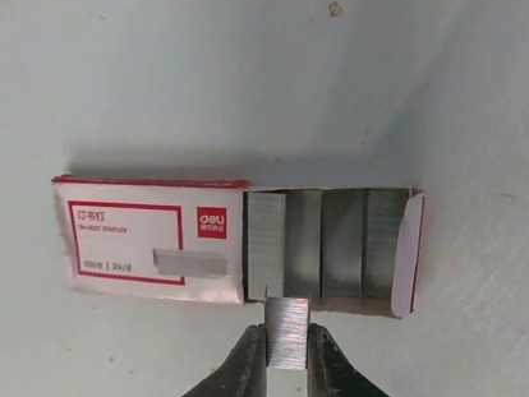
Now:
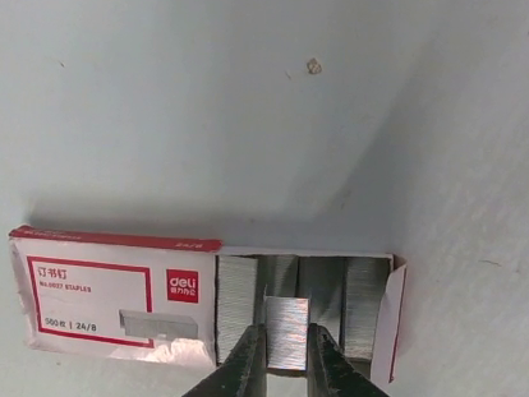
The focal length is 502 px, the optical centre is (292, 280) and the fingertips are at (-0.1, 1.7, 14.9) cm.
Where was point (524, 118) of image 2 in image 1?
out of view
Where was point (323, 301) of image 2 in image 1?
[346, 234]
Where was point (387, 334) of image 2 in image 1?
[406, 269]
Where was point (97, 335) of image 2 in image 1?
[132, 274]
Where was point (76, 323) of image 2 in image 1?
[112, 264]
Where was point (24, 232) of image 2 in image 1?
[65, 178]
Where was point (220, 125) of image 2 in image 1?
[247, 69]
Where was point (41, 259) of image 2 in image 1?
[81, 203]
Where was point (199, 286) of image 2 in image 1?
[228, 222]
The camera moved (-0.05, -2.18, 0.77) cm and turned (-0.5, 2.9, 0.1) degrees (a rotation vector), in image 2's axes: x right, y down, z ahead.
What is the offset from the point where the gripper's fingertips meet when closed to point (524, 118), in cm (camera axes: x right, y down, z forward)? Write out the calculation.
In image 1: out of view, so can't triangulate
Estimated depth ~ 13.1 cm
Right of the camera = (x - centre x) * depth / focal length = (524 - 292) * 13.1 / 502 = 6.1 cm
Down from the camera = (y - centre y) * depth / focal length = (118 - 280) * 13.1 / 502 = -4.2 cm
From the fingertips = (right, down, depth) - fingertips = (6.1, -4.2, 13.1) - (-0.1, 1.7, 14.9) = (6.2, -5.9, -1.8) cm
Would closing now pinch that exact spot? no
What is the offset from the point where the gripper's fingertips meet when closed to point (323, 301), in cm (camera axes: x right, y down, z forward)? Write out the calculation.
In image 1: (346, 234)
Lens distortion: small
Corrected for the turn = (346, 234) rotated by (0.5, -2.9, -0.1) degrees = (320, 230)
Shift in y = 230 - 301 = -71 px
Pixels from centre = 230 - 280 = -50 px
Depth = (focal length * move down - pixels from centre * move ahead) / shift = (502 * (-2.18) - (-50) * 0.77) / (-71) = (-1094.36 - (-38.5)) / (-71) = -1055.86 / (-71) = 14.9 cm
Right of the camera = (x - centre x) * depth / focal length = (323 - 292) * 14.9 / 502 = 0.9 cm
Down from the camera = (y - centre y) * depth / focal length = (301 - 280) * 14.9 / 502 = 0.6 cm
From the fingertips = (right, down, depth) - fingertips = (0.9, 0.6, 14.9) - (-0.1, 1.7, 14.9) = (1.0, -1.1, 0.0) cm
Would closing now pinch that exact spot? maybe
